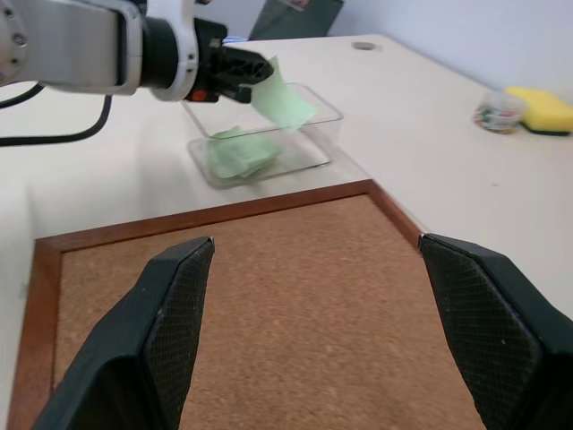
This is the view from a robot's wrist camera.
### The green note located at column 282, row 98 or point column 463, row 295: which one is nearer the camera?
point column 463, row 295

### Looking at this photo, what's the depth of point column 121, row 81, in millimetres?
244 mm

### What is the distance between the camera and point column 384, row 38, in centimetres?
82.2 cm

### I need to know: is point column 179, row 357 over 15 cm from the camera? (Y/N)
N

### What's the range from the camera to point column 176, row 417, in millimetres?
68 mm

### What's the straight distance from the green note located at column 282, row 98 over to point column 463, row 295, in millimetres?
284 mm

